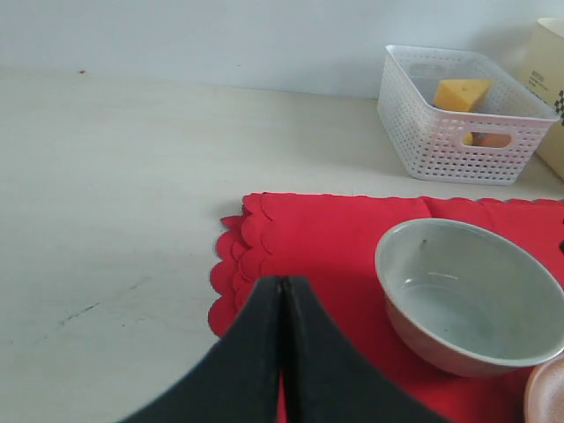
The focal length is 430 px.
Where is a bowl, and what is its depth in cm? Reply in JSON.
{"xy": [467, 295], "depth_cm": 35.0}
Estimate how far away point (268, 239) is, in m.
0.380
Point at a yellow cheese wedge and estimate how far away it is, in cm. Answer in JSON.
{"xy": [463, 92], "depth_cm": 51.5}
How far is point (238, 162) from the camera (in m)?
0.491
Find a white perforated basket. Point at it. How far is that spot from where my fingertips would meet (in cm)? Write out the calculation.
Where the fingertips would meet: at (286, 307), depth ≈ 12.0 cm
White perforated basket: at (458, 132), depth ≈ 45.7 cm
Forward = object depth - fingertip depth = 45.7 - 12.0 = 33.7 cm
Right of the fingertips ≈ 18.5 cm
Down from the fingertips ≈ -9.4 cm
Straight-line distance = sqrt(forward^2 + right^2 + down^2) = sqrt(33.7^2 + 18.5^2 + (-9.4)^2) = 39.6 cm
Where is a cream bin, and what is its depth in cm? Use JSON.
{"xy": [551, 79], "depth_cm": 54.2}
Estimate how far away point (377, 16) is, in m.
0.605
